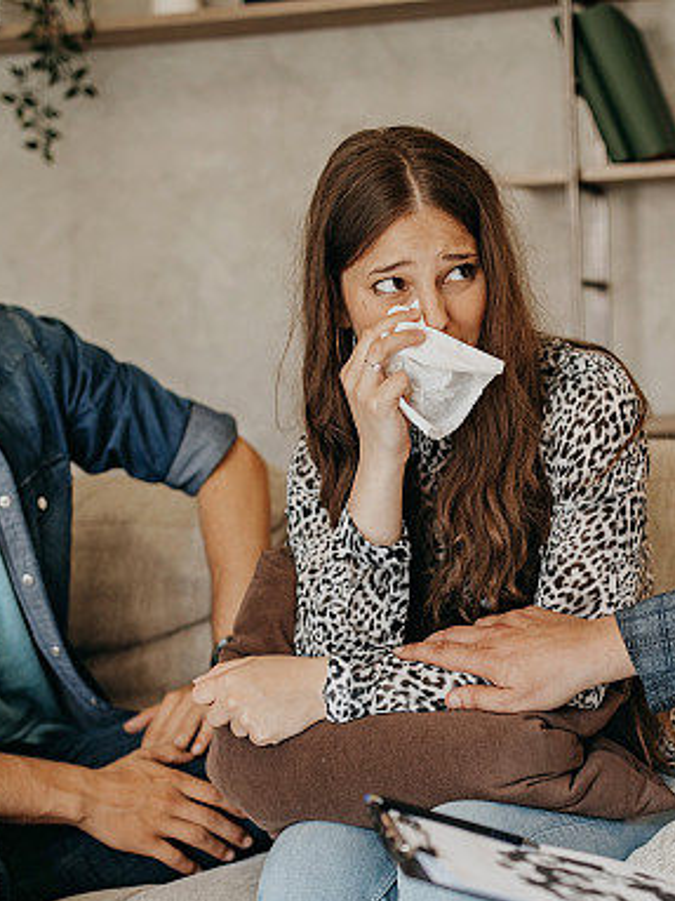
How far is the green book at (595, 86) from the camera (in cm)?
314.5
